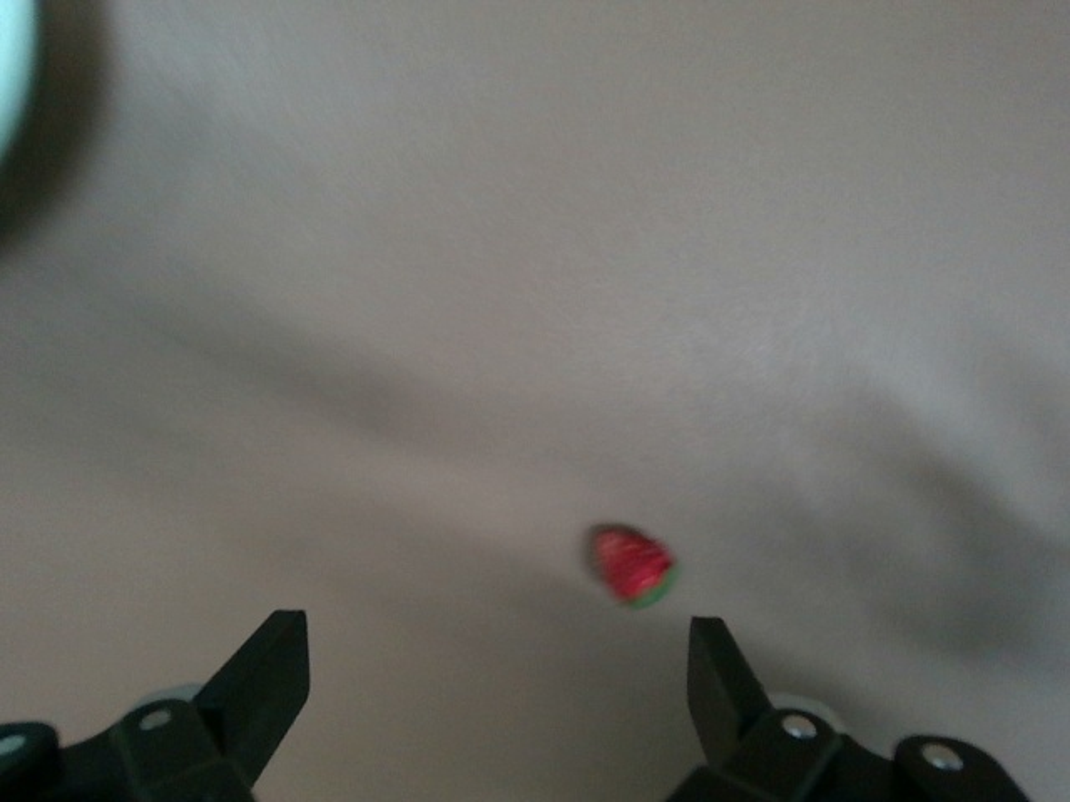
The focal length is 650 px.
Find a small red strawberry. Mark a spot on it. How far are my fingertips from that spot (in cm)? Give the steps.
Where the fingertips would meet: pixel (499, 653), depth ~ 16.4 cm
Small red strawberry: pixel (637, 567), depth ~ 29.2 cm
Ahead = object depth - fingertip depth = 29.2 - 16.4 = 12.8 cm
Right of the fingertips ~ 5.4 cm
Down from the fingertips ~ 0.9 cm
Total distance = sqrt(ahead**2 + right**2 + down**2) = sqrt(12.8**2 + 5.4**2 + 0.9**2) = 13.9 cm
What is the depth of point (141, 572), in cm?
27.6
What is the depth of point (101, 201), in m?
0.245
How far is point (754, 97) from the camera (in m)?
0.261
